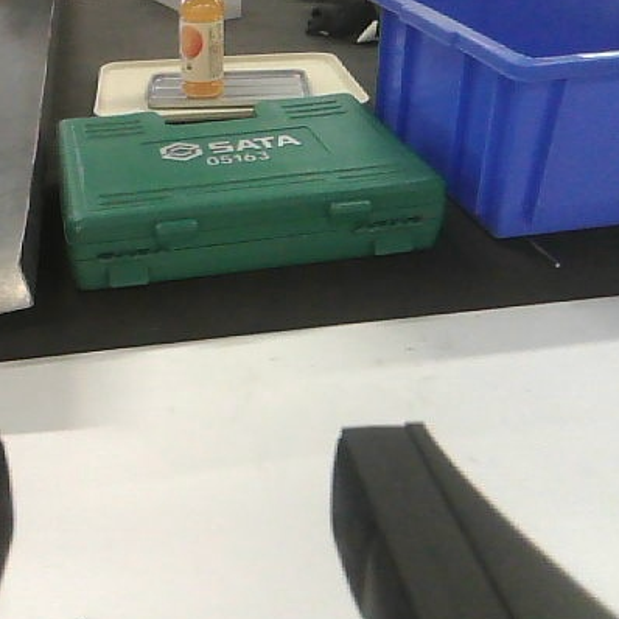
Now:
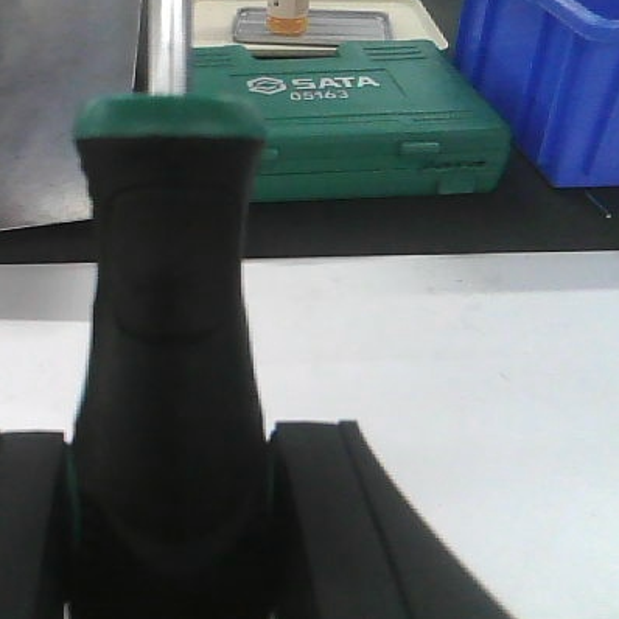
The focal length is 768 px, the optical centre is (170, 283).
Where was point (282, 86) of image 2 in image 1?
[198, 151]
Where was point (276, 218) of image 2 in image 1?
[202, 295]
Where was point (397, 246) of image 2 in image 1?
[337, 315]
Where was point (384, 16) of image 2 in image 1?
[302, 73]
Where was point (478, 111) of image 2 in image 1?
[407, 163]
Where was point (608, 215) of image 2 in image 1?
[557, 264]
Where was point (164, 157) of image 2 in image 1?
moved
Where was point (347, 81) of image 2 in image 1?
[267, 142]
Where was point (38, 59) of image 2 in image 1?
out of view
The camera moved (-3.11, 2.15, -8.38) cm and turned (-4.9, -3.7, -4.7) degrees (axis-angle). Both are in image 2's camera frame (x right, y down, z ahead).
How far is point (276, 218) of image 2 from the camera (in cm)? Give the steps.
Same point in image 1: (202, 295)
Lens distortion: small
Corrected for the turn = (202, 295) rotated by (4.9, 3.7, 4.7) degrees = (254, 234)
Shift in x = 254 - 276 = -22 px
Pixels from centre = 254 - 170 = 84 px
Depth = (focal length × move right - pixels from centre × move ahead) / shift = (768 × (-3.11) - 84 × (-8.38)) / (-22) = (-2388.48 - (-703.92)) / (-22) = -1684.56 / (-22) = 76.6 cm
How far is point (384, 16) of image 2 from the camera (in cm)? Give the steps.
Same point in image 1: (302, 73)
Lens distortion: small
Corrected for the turn = (302, 73) rotated by (4.9, 3.7, 4.7) degrees = (378, 11)
Shift in x = 378 - 384 = -6 px, too small to triangulate
Depth by eye ≈ 120.3 cm
